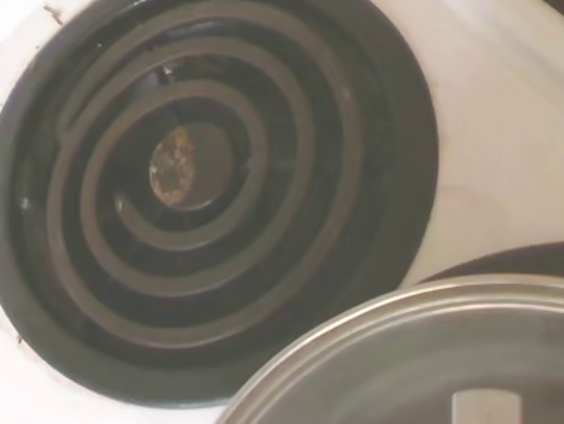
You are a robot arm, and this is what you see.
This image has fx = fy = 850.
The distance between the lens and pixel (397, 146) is 32 cm.
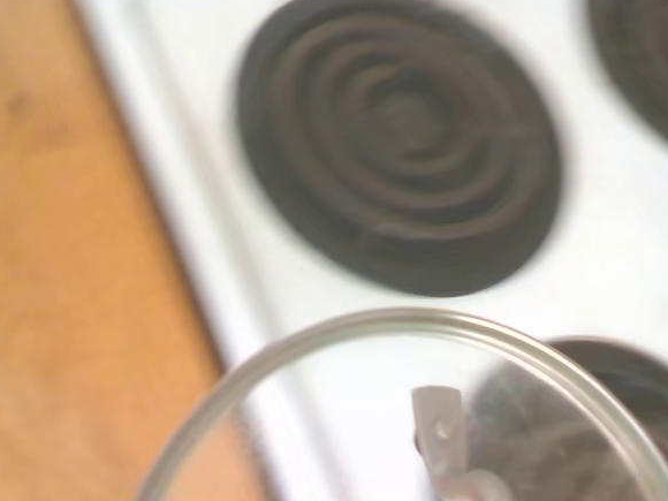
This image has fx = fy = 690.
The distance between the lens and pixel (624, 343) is 37 cm.
